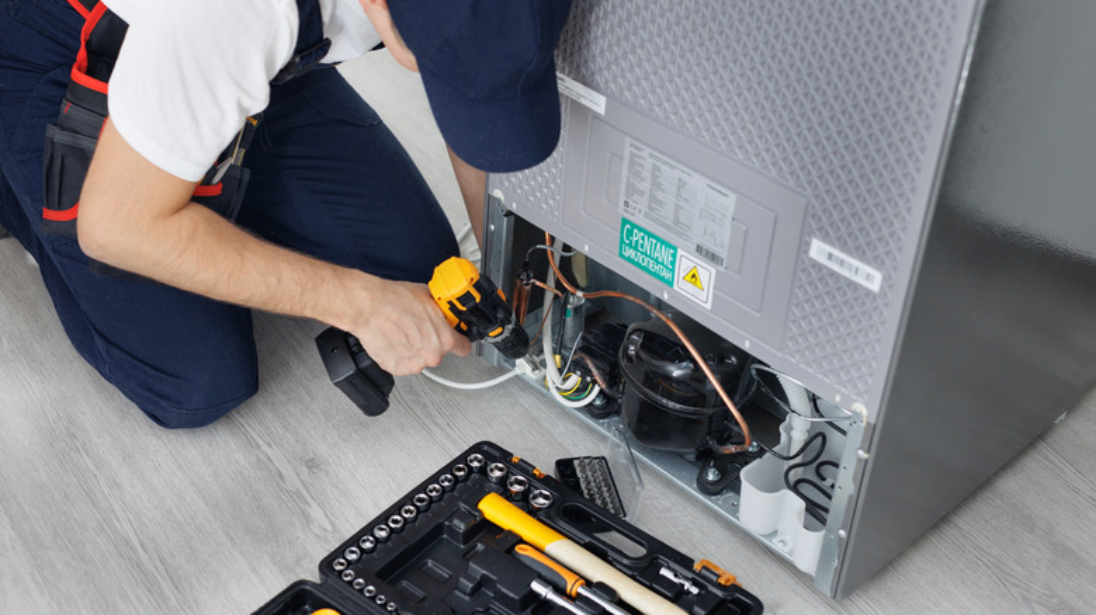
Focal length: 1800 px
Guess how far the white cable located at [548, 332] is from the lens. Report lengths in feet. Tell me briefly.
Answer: 5.6 ft from the camera.
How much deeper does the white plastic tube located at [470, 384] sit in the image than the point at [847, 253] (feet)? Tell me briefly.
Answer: The white plastic tube located at [470, 384] sits 1.4 ft further back.
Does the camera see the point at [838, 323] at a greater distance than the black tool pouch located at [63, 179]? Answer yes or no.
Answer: no
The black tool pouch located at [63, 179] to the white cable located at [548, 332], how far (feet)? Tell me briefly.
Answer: Approximately 1.5 ft.
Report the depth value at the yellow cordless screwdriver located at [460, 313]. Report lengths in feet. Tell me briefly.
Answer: 5.2 ft or so.
